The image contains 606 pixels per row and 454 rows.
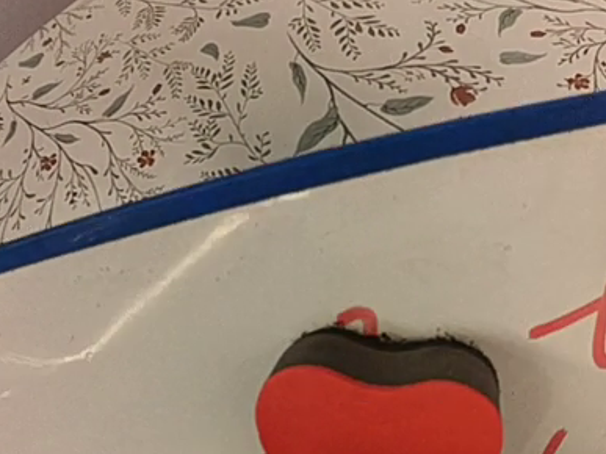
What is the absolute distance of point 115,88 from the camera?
1.263 feet

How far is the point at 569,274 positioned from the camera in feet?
0.27

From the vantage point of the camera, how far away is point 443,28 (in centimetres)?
33.3

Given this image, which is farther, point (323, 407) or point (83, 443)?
point (83, 443)

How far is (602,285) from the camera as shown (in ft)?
0.27

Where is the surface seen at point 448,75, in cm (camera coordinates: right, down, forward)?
(8.8, -9.4, 31.1)

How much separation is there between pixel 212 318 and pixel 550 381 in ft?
0.21

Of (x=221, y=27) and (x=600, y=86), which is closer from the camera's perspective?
(x=600, y=86)

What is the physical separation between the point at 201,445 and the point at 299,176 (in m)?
0.06

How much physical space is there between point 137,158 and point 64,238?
0.850 ft

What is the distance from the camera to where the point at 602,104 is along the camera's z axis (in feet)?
0.24

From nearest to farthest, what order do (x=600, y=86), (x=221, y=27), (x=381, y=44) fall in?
(x=600, y=86), (x=381, y=44), (x=221, y=27)

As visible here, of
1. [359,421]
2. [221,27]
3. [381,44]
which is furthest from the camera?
[221,27]

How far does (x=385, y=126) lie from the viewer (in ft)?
0.99

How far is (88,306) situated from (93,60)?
0.38 m

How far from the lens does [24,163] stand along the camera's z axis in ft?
1.22

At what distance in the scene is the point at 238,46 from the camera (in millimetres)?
372

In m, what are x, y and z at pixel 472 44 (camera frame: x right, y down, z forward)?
(0.107, -0.120, 0.321)

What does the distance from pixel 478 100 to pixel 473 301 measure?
240mm

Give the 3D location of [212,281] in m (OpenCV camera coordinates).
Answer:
(-0.016, 0.009, 0.092)

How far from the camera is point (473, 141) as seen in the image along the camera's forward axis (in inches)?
3.14

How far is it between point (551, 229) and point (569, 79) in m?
0.26

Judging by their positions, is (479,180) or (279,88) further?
(279,88)
